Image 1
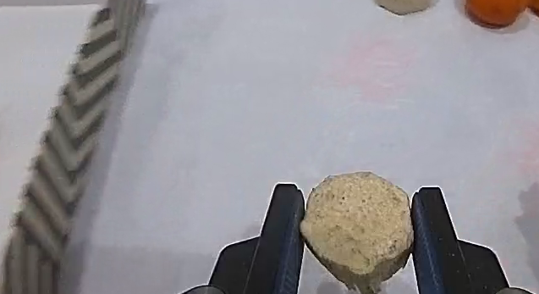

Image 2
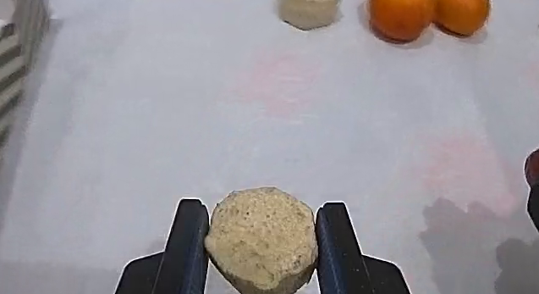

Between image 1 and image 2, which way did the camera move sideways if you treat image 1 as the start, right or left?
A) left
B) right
B
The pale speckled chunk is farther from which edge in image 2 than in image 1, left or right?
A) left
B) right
B
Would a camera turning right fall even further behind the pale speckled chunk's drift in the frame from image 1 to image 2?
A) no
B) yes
B
